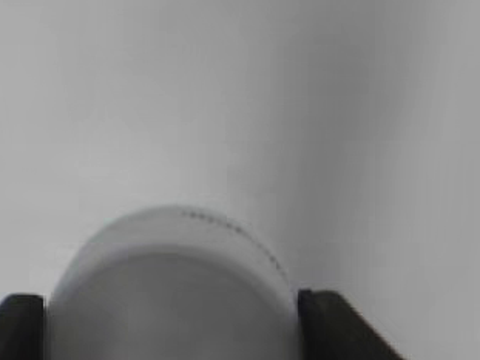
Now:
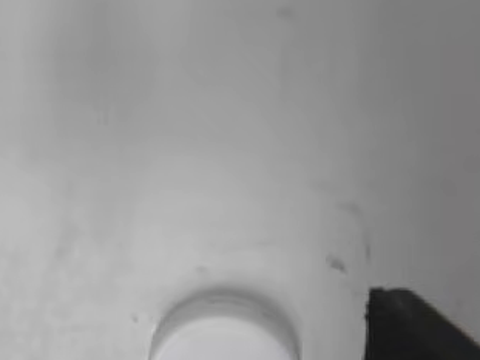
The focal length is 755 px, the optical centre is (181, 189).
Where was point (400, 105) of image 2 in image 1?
[333, 260]
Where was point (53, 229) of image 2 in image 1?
hidden
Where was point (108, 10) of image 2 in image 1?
[177, 186]
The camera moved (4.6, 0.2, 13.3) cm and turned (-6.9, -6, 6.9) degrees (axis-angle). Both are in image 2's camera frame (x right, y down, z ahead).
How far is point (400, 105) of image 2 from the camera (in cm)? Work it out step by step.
Same point in image 1: (333, 260)
Lens distortion: small
Without the rotation = (333, 260) rotated by (6.9, 6, -6.9) degrees = (419, 146)
Disparity in y = 146 − 105 = 41 px
Pixels from centre = 146 − 189 = -43 px
Depth = (focal length × move down − pixels from centre × move ahead) / disparity = (755 × 0.2 − (-43) × 13.3) / 41 = (151 − (-571.9)) / 41 = 722.9 / 41 = 17.6 cm
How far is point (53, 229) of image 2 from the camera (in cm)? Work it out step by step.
Same point in image 1: hidden, so can't triangulate
Depth by eye ≈ 19.8 cm
